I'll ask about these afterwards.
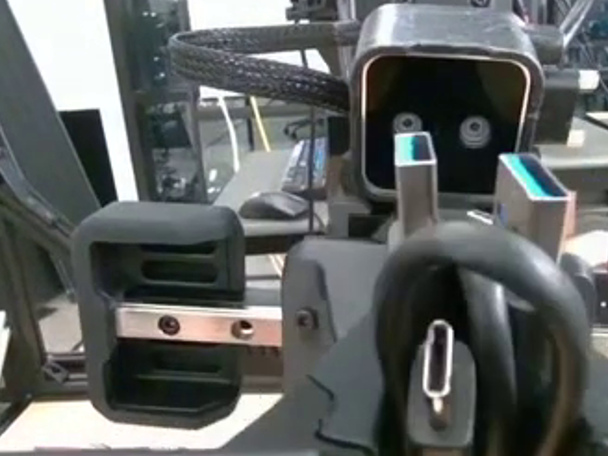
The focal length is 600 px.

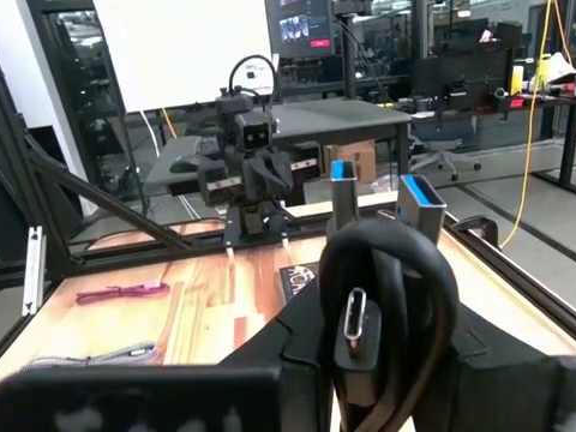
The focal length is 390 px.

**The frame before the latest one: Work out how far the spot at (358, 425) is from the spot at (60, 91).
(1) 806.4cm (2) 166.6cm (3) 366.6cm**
(3) 366.6cm

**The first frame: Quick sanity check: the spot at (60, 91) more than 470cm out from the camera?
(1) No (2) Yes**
(1) No

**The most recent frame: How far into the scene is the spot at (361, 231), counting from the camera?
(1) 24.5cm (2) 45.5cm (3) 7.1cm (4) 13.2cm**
(3) 7.1cm

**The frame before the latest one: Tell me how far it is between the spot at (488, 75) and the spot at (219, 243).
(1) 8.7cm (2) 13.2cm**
(1) 8.7cm

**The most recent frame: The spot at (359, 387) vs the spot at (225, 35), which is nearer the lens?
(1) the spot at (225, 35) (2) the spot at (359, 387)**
(2) the spot at (359, 387)

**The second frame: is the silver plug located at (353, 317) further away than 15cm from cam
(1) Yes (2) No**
(2) No

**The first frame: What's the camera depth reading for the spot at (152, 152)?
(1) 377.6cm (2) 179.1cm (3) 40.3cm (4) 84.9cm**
(1) 377.6cm

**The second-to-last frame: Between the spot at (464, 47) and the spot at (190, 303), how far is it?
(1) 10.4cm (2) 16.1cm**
(1) 10.4cm

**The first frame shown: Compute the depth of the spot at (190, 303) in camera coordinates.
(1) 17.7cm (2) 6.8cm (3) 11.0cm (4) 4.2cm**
(1) 17.7cm

